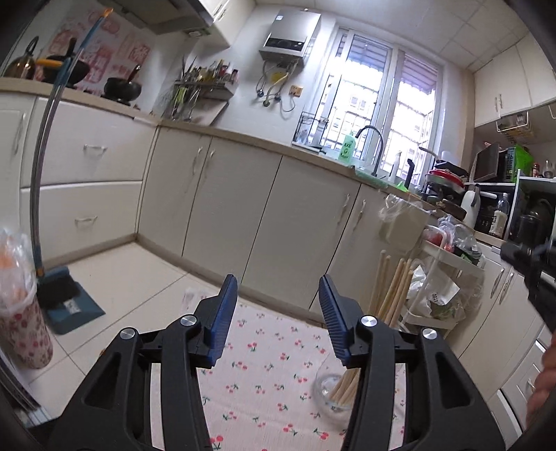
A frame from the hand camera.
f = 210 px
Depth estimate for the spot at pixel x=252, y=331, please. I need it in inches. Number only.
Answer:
11.5
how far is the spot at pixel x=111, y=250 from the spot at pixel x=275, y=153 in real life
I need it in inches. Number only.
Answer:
42.4
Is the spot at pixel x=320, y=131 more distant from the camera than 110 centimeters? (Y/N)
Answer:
Y
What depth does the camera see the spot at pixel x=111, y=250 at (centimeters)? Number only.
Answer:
97.9
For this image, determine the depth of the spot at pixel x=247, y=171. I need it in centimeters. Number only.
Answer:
98.0
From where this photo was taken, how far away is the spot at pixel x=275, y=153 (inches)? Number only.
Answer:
37.3
